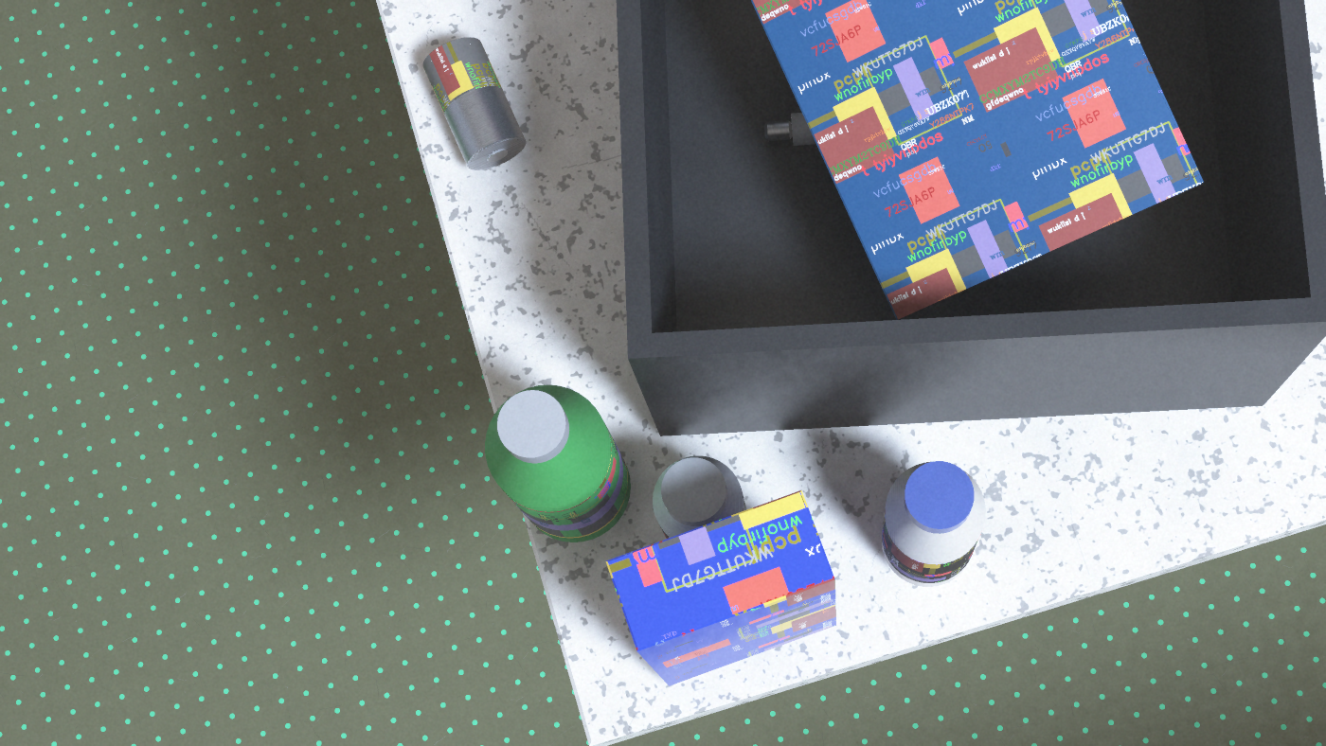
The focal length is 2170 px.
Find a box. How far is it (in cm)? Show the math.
Location: (726, 589)
Endpoints: (629, 626), (825, 555)
Span in pixels = sqrt((825 - 629)^2 + (626 - 555)^2) = 208 px
Real span ≈ 8.7 cm
Distance from the camera = focal length * real span / span in pixels = 2170 * 8.7 / 208 = 90.8 cm
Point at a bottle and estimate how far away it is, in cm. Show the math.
Location: (695, 494)
Endpoints: (652, 506), (735, 476)
Span in pixels = sqrt((735 - 652)^2 + (506 - 476)^2) = 88 px
Real span ≈ 4.1 cm
Distance from the camera = focal length * real span / span in pixels = 2170 * 4.1 / 88 = 101.1 cm
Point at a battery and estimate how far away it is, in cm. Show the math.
Location: (474, 103)
Endpoints: (447, 42), (500, 162)
Span in pixels = sqrt((500 - 447)^2 + (162 - 42)^2) = 131 px
Real span ≈ 6.8 cm
Distance from the camera = focal length * real span / span in pixels = 2170 * 6.8 / 131 = 112.6 cm
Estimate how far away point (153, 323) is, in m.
1.90
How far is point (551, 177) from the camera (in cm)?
113.2
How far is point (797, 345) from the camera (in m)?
0.93
